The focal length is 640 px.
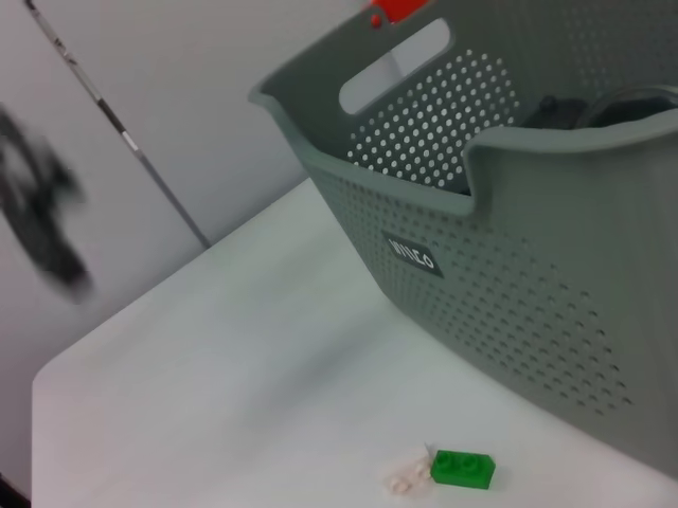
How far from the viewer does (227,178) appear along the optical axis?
0.797 m

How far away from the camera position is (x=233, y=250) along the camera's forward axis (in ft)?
2.454

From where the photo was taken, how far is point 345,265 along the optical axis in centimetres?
59.3

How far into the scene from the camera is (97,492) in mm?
507

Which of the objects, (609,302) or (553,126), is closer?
(609,302)

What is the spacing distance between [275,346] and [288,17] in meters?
0.417

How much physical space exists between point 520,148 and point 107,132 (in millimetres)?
625

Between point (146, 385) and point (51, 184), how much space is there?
0.896 ft

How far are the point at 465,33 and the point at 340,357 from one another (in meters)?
0.276

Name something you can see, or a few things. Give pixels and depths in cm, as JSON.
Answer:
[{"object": "block", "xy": [460, 468], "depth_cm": 34.6}, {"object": "bin", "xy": [507, 266], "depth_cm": 27.1}]

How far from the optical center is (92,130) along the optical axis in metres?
0.717

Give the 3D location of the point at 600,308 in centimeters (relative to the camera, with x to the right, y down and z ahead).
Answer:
(9.4, 1.9, 23.8)

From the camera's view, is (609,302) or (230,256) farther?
(230,256)

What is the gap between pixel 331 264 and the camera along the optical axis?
1.996 feet

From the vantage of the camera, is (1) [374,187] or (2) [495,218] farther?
(1) [374,187]

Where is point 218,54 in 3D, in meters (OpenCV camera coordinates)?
(-0.145, -0.233, 0.741)

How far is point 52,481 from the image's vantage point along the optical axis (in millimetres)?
552

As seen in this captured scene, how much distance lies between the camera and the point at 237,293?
0.655 metres
